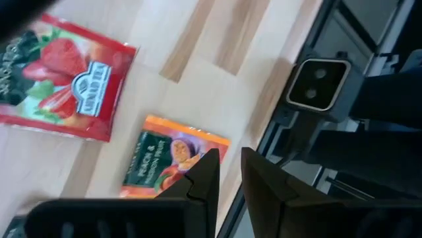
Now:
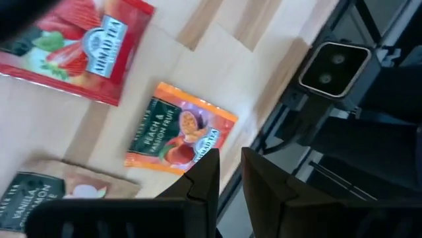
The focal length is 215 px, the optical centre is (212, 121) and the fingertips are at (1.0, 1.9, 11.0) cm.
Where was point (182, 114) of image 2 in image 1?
[174, 143]
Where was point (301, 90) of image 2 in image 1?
[290, 107]
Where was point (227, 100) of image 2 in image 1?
[218, 125]
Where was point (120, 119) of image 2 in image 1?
[112, 154]
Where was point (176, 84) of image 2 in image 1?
[164, 115]
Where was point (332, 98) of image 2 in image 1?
[320, 111]
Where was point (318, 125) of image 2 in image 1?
[312, 140]
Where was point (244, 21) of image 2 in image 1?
[224, 49]
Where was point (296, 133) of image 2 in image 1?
[292, 149]
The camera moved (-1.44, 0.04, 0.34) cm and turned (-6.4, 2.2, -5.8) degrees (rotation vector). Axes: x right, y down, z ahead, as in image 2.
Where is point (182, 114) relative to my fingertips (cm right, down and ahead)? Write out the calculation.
Same point in image 1: (174, 143)
Lens distortion: small, but the shift is too small to rely on once the turn is undone
Estimated depth ~ 16.0 cm
Right of the camera = (x - centre x) * depth / focal length = (182 - 212) * 16.0 / 215 = -2.2 cm
Down from the camera = (y - centre y) * depth / focal length = (114 - 121) * 16.0 / 215 = -0.5 cm
From the fingertips = (right, down, depth) - fingertips = (-2.2, -0.5, 16.0) - (1.0, 1.9, 11.0) = (-3.2, -2.4, 5.0) cm
Between the fingers? no
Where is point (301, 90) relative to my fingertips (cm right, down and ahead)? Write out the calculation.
Same point in image 1: (290, 107)
Lens distortion: small
Without the rotation = (290, 107) rotated by (6.4, -2.2, 5.8) degrees = (284, 91)
Parallax in x = 284 - 301 = -17 px
Pixels from centre = 284 - 212 = 72 px
Depth = (focal length * move right - pixels from centre * move ahead) / parallax = (215 * (-1.44) - 72 * 0.34) / (-17) = (-309.6 - 24.48) / (-17) = -334.08 / (-17) = 19.7 cm
Right of the camera = (x - centre x) * depth / focal length = (301 - 212) * 19.7 / 215 = 8.2 cm
Down from the camera = (y - centre y) * depth / focal length = (90 - 121) * 19.7 / 215 = -2.8 cm
From the fingertips = (right, down, depth) - fingertips = (8.2, -2.8, 19.7) - (1.0, 1.9, 11.0) = (7.2, -4.7, 8.7) cm
Between the fingers? no
